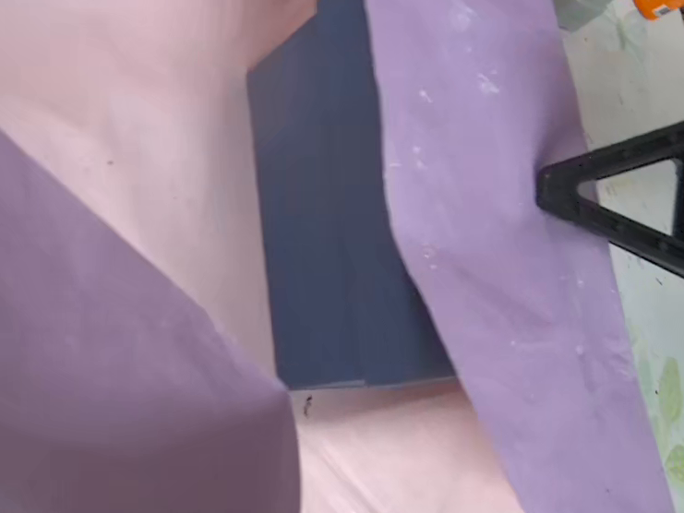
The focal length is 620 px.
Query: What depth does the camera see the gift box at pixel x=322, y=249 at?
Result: about 22.1 cm
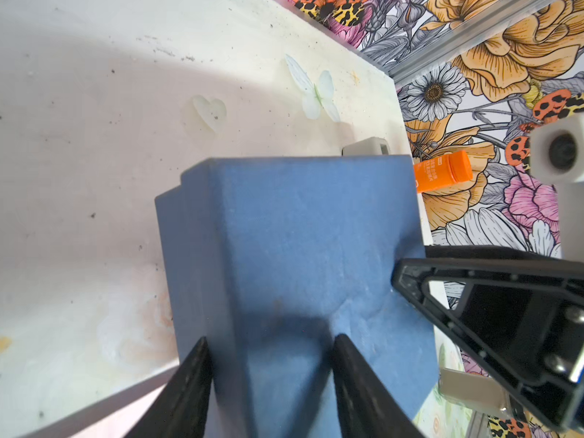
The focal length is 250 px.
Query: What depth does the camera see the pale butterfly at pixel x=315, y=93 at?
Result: about 35.2 cm
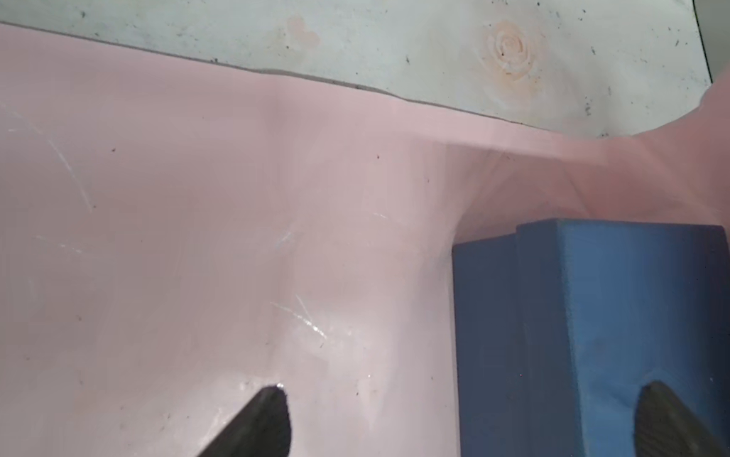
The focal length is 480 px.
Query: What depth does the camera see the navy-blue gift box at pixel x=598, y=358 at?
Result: about 17.5 cm
